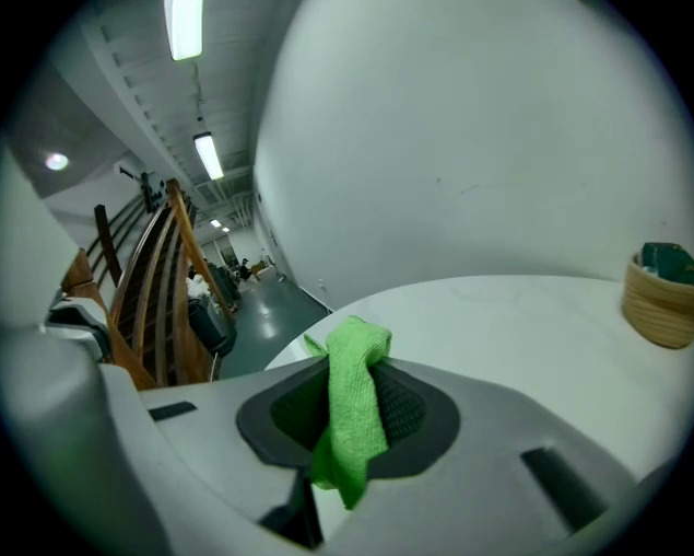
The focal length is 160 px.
Question: farther from camera: point 255,360 or point 412,181?
Answer: Of point 255,360 and point 412,181, the camera is farther from point 255,360.

Question: What distance separates point 196,275 from the camera? I need it in centimetres.
Answer: Point 196,275 appears at a camera distance of 164 cm.

Question: How far away from the viewer does point 419,160 sit? I need it in centimetres.
Answer: The camera is separated from point 419,160 by 36 cm.

Question: quick check: point 315,151 or point 454,359 closer to cam?
Answer: Measured from the camera, the closer of point 315,151 and point 454,359 is point 454,359.

Question: In this picture, how far from the camera is point 310,261? I need it in centimetres.
Answer: From the lens, point 310,261 is about 154 cm away.

Question: How far is point 454,359 to point 255,360? I need it in centimetres.
Answer: Straight-line distance, point 454,359 to point 255,360: 173 cm.

